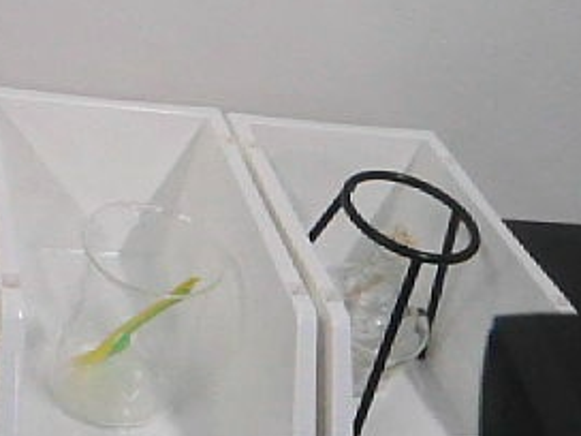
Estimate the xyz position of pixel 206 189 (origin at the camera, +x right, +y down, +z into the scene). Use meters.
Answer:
(-0.051, -0.017, 0.633)

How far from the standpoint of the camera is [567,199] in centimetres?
91.0

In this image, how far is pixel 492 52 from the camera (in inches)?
30.97

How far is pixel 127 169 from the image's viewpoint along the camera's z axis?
2.160 ft

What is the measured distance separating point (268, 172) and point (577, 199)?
0.387 m

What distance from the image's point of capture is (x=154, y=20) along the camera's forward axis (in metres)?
0.679

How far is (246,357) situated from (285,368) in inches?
1.33

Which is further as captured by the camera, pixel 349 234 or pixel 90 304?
pixel 349 234

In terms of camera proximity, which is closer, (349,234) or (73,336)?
(73,336)

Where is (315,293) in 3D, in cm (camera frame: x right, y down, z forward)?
(1.2, 3.8, 54.2)

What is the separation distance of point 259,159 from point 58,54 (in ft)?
0.507

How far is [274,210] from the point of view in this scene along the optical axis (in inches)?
23.25

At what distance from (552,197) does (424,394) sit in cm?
29.7

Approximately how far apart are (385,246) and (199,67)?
0.716ft

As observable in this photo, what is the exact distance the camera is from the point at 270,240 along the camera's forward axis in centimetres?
55.9

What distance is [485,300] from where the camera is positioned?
64.4 centimetres

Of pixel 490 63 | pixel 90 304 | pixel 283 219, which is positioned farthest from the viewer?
pixel 490 63

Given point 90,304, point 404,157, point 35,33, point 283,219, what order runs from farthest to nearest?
point 404,157, point 35,33, point 283,219, point 90,304

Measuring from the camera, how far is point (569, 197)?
910mm

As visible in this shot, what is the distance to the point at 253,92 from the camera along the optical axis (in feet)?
2.429

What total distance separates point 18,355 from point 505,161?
1.649ft

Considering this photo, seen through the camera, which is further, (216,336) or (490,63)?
(490,63)

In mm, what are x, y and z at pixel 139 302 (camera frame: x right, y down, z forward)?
(-75, 42, 527)
